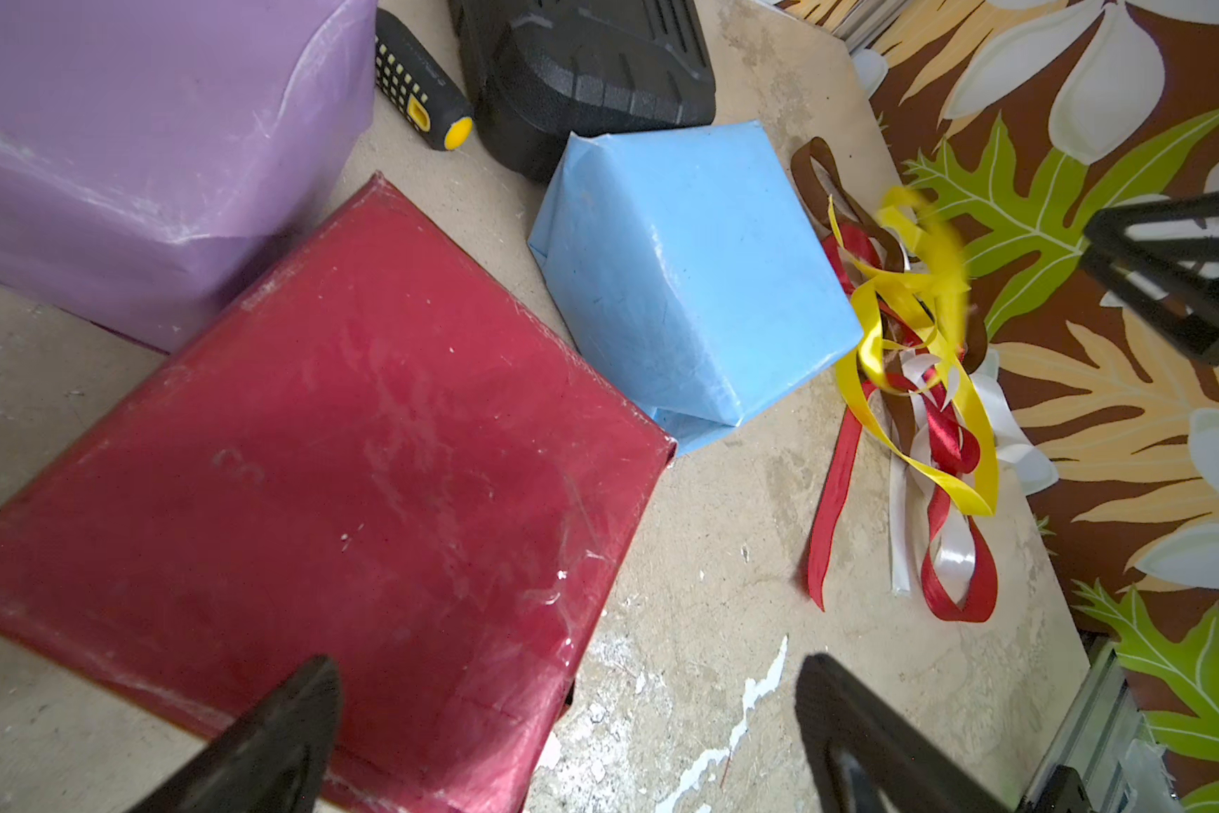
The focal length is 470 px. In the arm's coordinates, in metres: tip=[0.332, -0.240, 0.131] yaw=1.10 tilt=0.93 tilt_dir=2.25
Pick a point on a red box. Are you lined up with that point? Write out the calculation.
Red box: at (370, 481)
Going straight down, the gripper lands at: (504, 662)
Gap right in the picture: about -0.040 m
Gap up in the picture: about 0.043 m
Picture right, in the arm's axes = (cos(yaw), sin(yaw)) = (cos(1.10), sin(1.10)) = (0.454, 0.891)
Picture up, in the arm's axes = (-sin(yaw), cos(yaw)) = (-0.891, 0.454)
Move = gap right * picture right + gap up * picture up = -0.040 * (0.454, 0.891) + 0.043 * (-0.891, 0.454) = (-0.056, -0.016) m
New position = tip + move = (0.332, -0.240) + (-0.056, -0.016) = (0.276, -0.256) m
Distance to move = sqrt((-0.056)^2 + (-0.016)^2) = 0.058 m
Lined up (within 0.02 m)? 0.058 >= 0.02, so no
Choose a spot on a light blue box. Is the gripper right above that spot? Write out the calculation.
Light blue box: at (693, 288)
Going straight down, the gripper lands at: (504, 662)
Gap right in the picture: about 0.076 m
Gap up in the picture: about 0.133 m
Picture right, in the arm's axes = (cos(yaw), sin(yaw)) = (cos(1.10), sin(1.10)) = (0.454, 0.891)
Picture up, in the arm's axes = (-sin(yaw), cos(yaw)) = (-0.891, 0.454)
Move = gap right * picture right + gap up * picture up = 0.076 * (0.454, 0.891) + 0.133 * (-0.891, 0.454) = (-0.084, 0.128) m
New position = tip + move = (0.332, -0.240) + (-0.084, 0.128) = (0.248, -0.112) m
Distance to move = sqrt((-0.084)^2 + 0.128^2) = 0.153 m
Lined up (within 0.02 m)? 0.153 >= 0.02, so no
